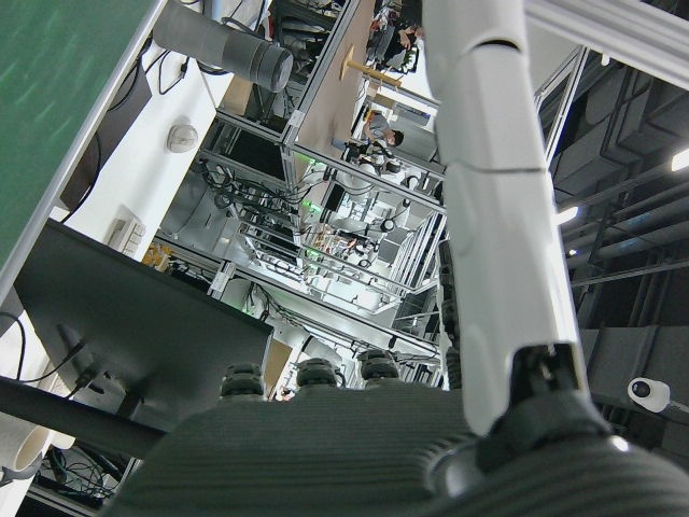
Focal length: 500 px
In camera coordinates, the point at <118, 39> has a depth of 29.1 cm.
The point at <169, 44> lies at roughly 85.1 cm from the camera.
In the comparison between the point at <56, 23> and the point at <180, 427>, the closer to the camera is the point at <180, 427>.
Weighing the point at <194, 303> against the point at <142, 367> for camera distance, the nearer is the point at <194, 303>.
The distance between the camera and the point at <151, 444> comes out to 62.2 cm.
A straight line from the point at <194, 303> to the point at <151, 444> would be 26.0 cm long.
